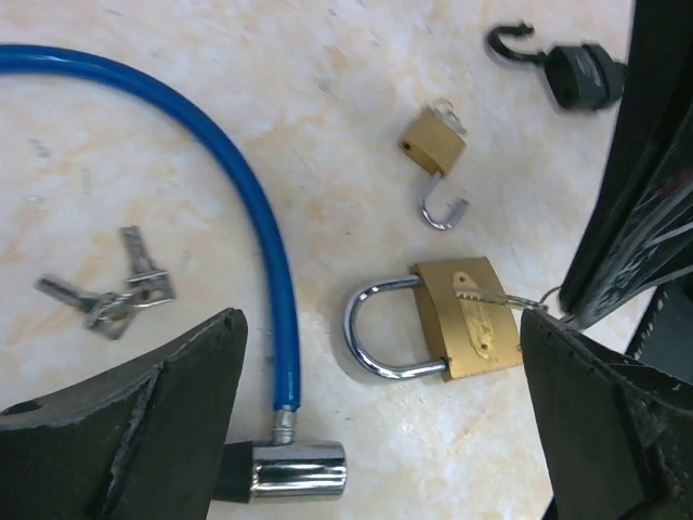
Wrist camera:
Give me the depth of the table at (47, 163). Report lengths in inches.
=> 8.8 in.
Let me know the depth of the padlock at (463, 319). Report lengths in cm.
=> 25.1 cm.
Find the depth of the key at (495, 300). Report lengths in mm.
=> 261 mm.
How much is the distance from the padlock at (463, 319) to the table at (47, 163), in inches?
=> 8.5 in.
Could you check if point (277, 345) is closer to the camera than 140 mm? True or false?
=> False.
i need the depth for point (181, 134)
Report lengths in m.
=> 0.250 m.
